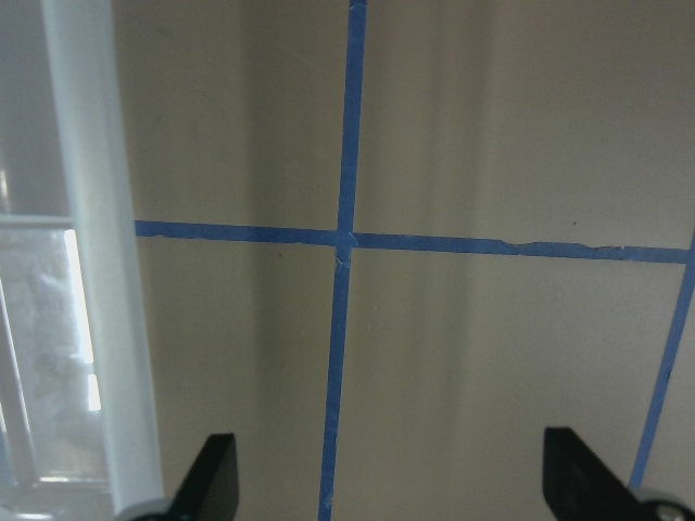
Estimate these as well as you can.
Q: What distance is point <194, 481> from the camera at?
A: I'd estimate 11.8 cm.
Q: Which one is deeper in the image, point <672, 36> or point <579, 391>?
A: It would be point <579, 391>.
Q: Given point <293, 62> and point <508, 457>, return the one closer to the camera.
A: point <293, 62>
Q: depth of point <633, 300>
A: Roughly 34.7 cm.
Q: What's the depth of point <197, 319> in this frame?
A: Around 33.2 cm.
